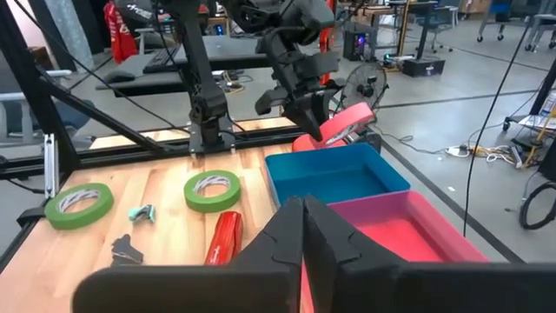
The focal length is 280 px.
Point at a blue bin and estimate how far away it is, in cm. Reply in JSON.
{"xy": [344, 173], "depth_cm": 67.5}
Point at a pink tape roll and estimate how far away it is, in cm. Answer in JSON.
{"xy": [352, 118], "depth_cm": 45.6}
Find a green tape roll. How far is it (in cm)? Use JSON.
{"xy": [64, 221], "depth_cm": 53.3}
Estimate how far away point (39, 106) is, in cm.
61.6
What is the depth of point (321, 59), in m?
0.438
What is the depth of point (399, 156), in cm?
227.6
